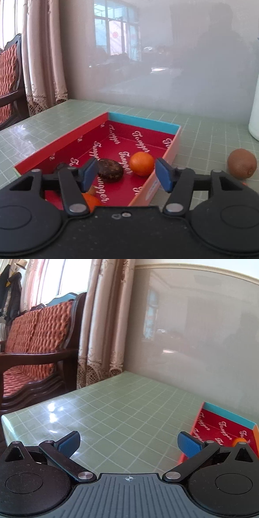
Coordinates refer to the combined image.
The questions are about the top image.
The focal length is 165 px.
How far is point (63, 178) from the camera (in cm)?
7.8
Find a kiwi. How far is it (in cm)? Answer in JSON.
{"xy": [242, 164], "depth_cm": 20.0}
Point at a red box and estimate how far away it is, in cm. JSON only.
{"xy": [60, 149], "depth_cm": 25.6}
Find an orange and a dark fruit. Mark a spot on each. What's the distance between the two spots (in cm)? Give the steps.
Orange: pixel (141, 163), depth ≈ 23.6 cm
Dark fruit: pixel (111, 170), depth ≈ 23.1 cm
Difference in the image plane ≈ 4.6 cm
Depth difference = 23.6 - 23.1 = 0.5 cm
Distance = √(difference in the image plane² + depth difference²) = √(4.6² + 0.5²) = 4.6 cm
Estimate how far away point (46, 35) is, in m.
0.583
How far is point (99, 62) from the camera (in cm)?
59.4
